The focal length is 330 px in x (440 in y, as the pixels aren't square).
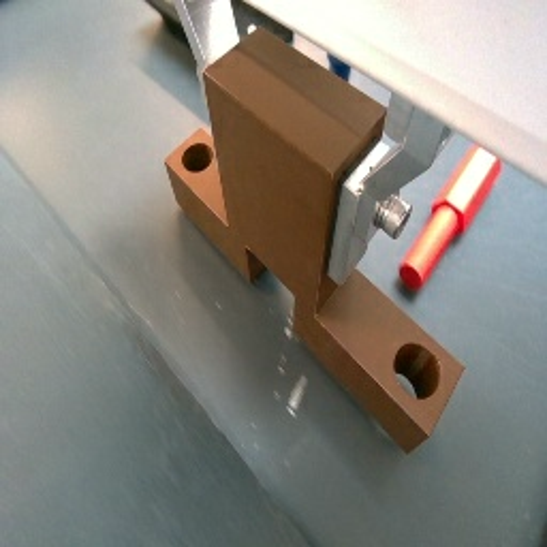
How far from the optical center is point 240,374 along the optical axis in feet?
0.606

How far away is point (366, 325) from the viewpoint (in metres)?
0.155

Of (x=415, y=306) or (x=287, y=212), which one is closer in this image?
(x=287, y=212)

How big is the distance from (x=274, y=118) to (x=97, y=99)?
235 mm

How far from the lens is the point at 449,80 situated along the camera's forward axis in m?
0.063

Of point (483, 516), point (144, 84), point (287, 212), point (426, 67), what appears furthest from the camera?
point (144, 84)

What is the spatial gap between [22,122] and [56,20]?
11.3 centimetres

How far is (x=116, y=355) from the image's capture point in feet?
0.538

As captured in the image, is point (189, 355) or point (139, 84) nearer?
point (189, 355)

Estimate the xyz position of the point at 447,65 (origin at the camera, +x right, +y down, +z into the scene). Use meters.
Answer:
(0.034, -0.030, 0.063)

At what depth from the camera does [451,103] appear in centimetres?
6.5

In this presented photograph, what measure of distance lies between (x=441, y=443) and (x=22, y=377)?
194mm

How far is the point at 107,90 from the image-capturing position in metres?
0.284

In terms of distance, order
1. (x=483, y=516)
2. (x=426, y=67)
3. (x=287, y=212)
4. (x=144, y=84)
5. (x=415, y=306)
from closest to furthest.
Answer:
(x=426, y=67) → (x=287, y=212) → (x=483, y=516) → (x=415, y=306) → (x=144, y=84)

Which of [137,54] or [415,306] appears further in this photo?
[137,54]

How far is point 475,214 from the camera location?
22.0 centimetres

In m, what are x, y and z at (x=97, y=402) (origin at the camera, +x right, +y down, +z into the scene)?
(-0.073, 0.042, 0.142)

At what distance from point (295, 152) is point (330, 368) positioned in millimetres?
99

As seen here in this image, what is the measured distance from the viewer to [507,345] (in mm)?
189

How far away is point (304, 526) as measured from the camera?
15.6 cm

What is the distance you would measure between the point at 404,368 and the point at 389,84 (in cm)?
12.8

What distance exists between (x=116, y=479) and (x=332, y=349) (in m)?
0.100

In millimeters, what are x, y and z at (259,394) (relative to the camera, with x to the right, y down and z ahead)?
(-4, 49, 181)
